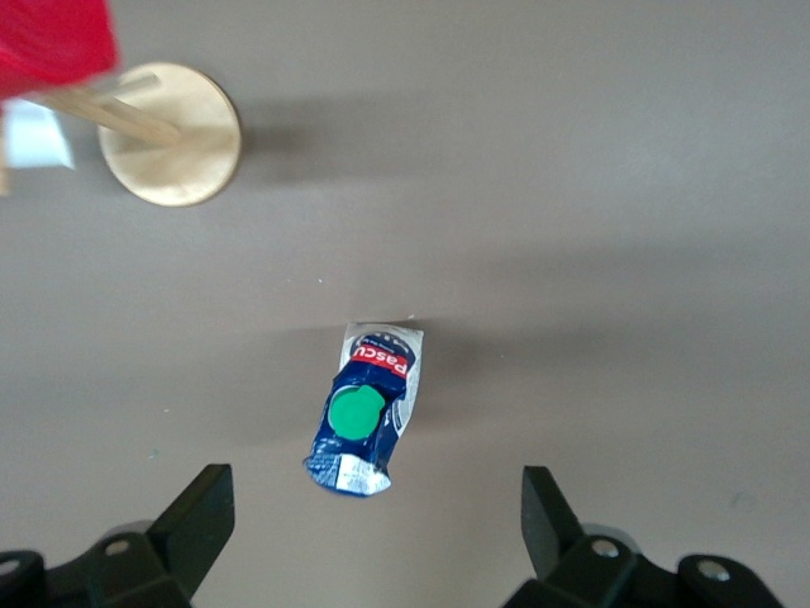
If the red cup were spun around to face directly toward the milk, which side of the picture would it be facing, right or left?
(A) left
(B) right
B

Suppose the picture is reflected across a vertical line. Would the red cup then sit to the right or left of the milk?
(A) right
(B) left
A

